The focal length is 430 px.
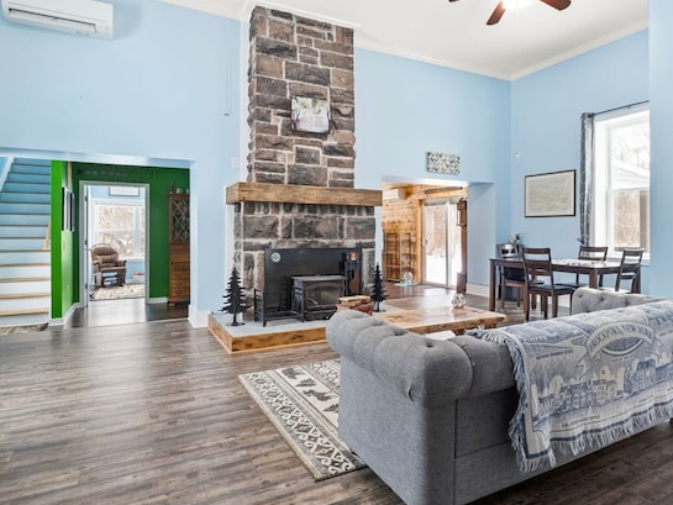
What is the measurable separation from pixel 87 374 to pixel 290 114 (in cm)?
335

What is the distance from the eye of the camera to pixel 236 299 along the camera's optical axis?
4.50 metres

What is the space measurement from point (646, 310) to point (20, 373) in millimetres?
4334

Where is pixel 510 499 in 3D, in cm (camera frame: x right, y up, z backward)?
(74, -104, -179)

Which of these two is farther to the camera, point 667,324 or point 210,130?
point 210,130

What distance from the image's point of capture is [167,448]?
7.50 ft

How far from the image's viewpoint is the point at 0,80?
4.25 metres

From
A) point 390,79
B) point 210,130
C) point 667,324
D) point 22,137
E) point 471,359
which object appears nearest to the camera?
point 471,359

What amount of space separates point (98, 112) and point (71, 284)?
2.77 m

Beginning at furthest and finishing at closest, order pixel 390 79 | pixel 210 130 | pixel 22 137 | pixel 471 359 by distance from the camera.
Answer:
pixel 390 79 > pixel 210 130 > pixel 22 137 > pixel 471 359

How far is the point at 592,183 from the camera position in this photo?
5.80 metres

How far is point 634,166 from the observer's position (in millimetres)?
5570

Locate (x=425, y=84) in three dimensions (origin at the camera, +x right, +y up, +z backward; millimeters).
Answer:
(1362, 2562, -6496)

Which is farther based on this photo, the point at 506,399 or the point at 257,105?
the point at 257,105

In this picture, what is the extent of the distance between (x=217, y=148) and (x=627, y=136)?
211 inches

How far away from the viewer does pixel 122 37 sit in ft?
15.4

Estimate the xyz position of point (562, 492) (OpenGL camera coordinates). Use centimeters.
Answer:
(98, -104, -183)

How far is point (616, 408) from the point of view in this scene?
190 cm

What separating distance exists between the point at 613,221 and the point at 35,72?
7106 millimetres

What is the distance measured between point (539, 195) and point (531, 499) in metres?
5.75

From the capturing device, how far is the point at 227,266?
5.24 m

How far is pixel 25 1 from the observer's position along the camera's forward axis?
4111 millimetres

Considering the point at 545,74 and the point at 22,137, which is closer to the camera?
the point at 22,137
